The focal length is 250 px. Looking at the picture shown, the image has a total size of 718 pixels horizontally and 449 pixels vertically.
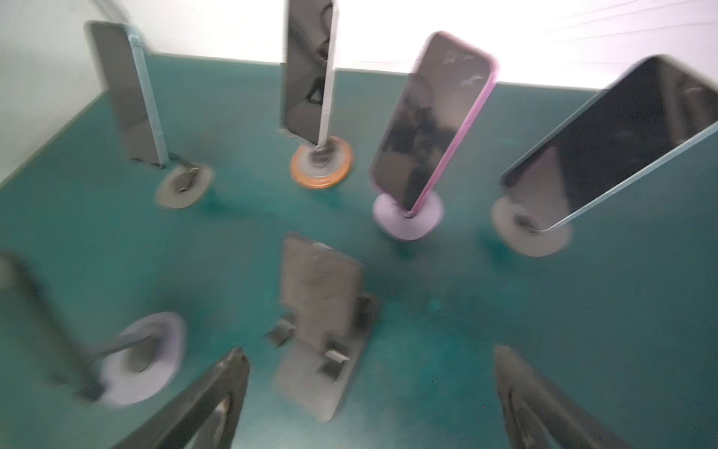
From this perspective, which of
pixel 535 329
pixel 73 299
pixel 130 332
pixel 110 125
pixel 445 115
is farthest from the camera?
pixel 110 125

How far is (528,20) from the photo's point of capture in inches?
15.16

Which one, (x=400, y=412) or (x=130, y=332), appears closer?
(x=400, y=412)

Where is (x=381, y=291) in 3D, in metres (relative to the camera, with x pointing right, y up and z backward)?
(0.012, -0.079, -0.284)

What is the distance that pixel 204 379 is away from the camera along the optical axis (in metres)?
0.072

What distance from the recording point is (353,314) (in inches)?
7.19

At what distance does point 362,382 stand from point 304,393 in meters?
0.056

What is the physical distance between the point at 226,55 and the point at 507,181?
68.1 centimetres

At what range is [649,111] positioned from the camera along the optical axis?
0.642ft

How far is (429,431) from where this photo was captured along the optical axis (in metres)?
0.220

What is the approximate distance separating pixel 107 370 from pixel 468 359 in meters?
0.379

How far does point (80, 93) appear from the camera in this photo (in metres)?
0.545

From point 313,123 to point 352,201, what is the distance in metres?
0.107

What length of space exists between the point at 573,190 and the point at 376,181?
18.4 centimetres

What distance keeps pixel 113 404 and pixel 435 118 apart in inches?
16.19

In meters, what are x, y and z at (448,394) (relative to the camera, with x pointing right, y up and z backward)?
(0.071, -0.154, -0.232)

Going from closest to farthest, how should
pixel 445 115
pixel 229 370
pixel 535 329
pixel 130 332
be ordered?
pixel 229 370 → pixel 445 115 → pixel 535 329 → pixel 130 332

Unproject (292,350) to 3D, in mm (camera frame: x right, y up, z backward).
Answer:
(-80, -128, -256)

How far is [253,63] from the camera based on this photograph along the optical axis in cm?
55.9

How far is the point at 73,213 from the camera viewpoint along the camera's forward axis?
0.388 m

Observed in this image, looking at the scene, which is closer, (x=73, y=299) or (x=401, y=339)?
(x=401, y=339)

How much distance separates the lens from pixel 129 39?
0.932 feet
